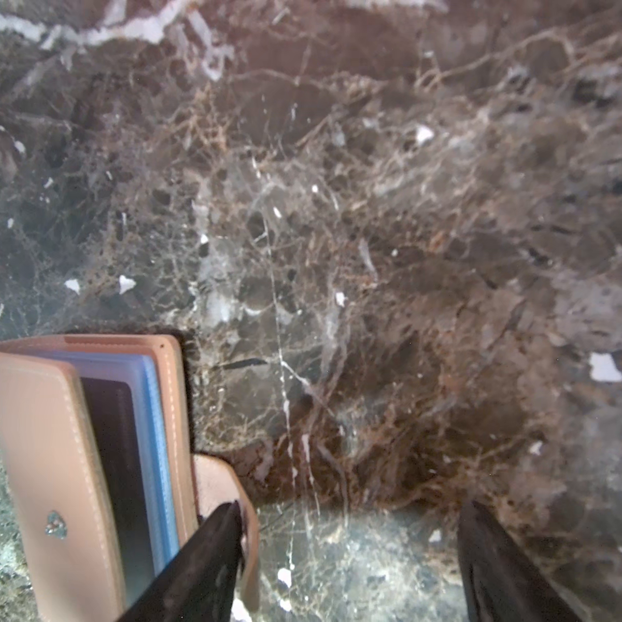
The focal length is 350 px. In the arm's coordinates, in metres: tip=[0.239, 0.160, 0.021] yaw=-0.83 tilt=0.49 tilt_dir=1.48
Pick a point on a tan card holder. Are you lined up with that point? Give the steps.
Tan card holder: at (34, 392)
Where the gripper would land: (361, 493)
Gap right in the picture: about -0.095 m
Gap up in the picture: about 0.028 m
Picture right, in the arm's axes = (cos(yaw), sin(yaw)) = (cos(-0.83), sin(-0.83)) = (0.675, -0.738)
Picture up, in the arm's axes = (-sin(yaw), cos(yaw)) = (0.738, 0.675)
Move = gap right * picture right + gap up * picture up = -0.095 * (0.675, -0.738) + 0.028 * (0.738, 0.675) = (-0.043, 0.089) m
New position = tip + move = (0.239, 0.160) + (-0.043, 0.089) = (0.196, 0.249) m
Length of the move = sqrt((-0.043)^2 + 0.089^2) = 0.099 m
Lined up (within 0.02 m)? 0.099 >= 0.02, so no
